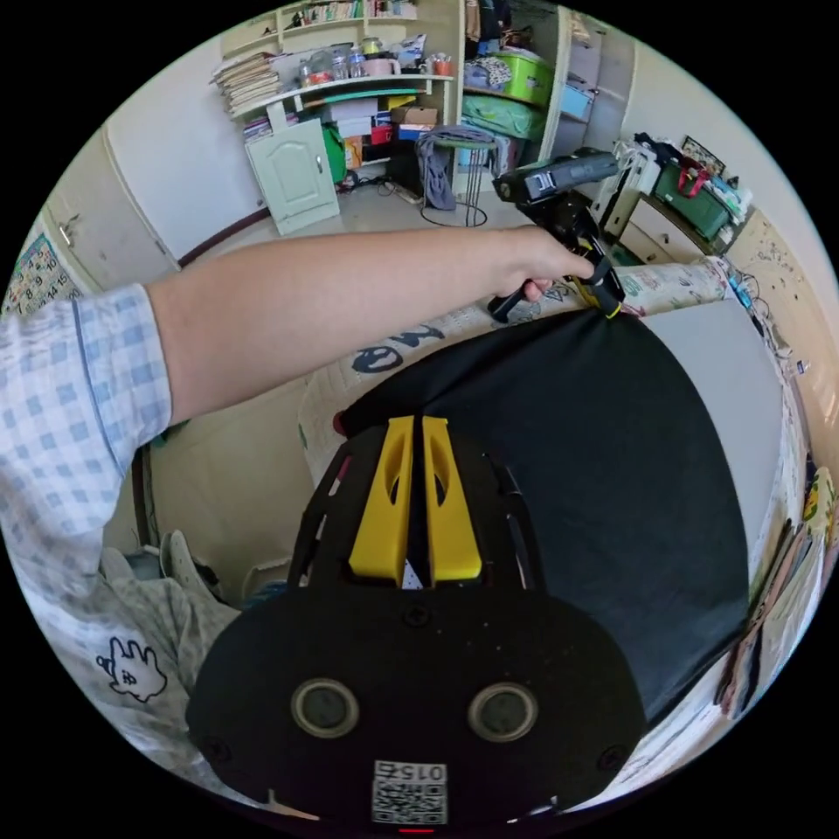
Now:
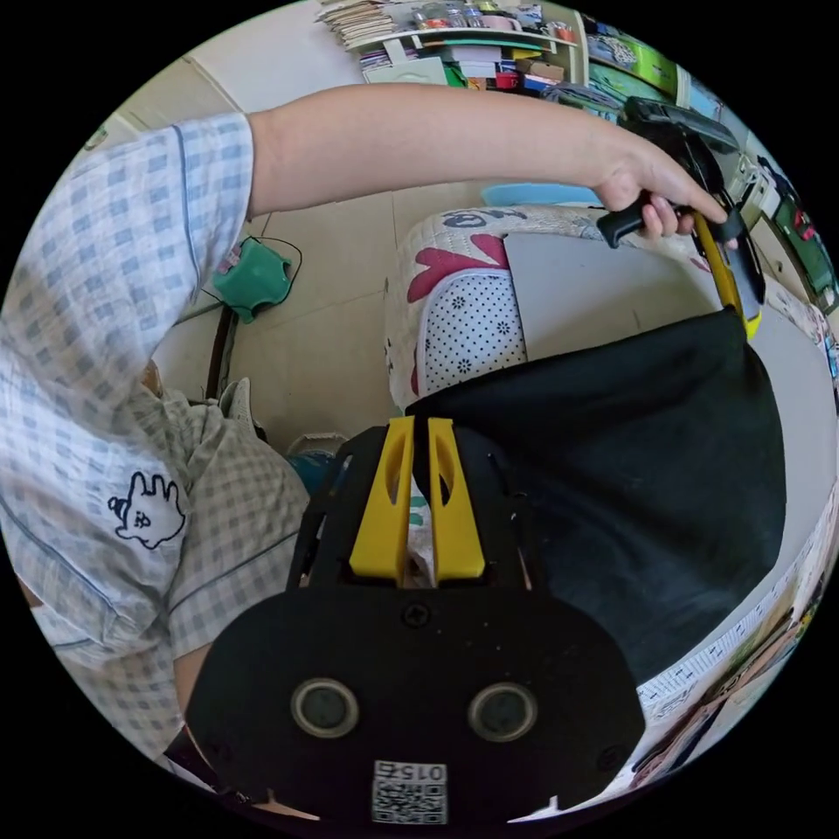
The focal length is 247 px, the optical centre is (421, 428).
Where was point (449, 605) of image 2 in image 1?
on the gripper
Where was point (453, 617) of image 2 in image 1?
on the gripper
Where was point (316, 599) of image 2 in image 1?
on the gripper
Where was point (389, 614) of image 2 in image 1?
on the gripper
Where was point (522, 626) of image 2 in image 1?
on the gripper
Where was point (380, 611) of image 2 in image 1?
on the gripper
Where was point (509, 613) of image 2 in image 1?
on the gripper
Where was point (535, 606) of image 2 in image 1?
on the gripper
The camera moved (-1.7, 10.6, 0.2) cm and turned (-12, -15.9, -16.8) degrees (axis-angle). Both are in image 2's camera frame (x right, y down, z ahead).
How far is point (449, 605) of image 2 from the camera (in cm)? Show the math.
Match in image 1: it moves with the camera, so can't triangulate
Depth: about 4.7 cm
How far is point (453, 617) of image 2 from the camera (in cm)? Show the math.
Match in image 1: it moves with the camera, so can't triangulate
Depth: about 4.4 cm
